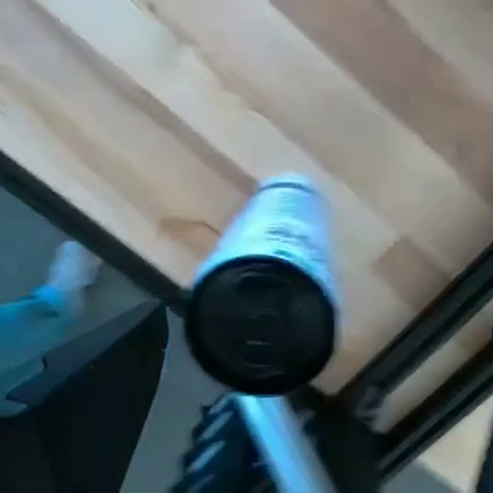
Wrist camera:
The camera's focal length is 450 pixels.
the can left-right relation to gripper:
left
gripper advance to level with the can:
0.040 m
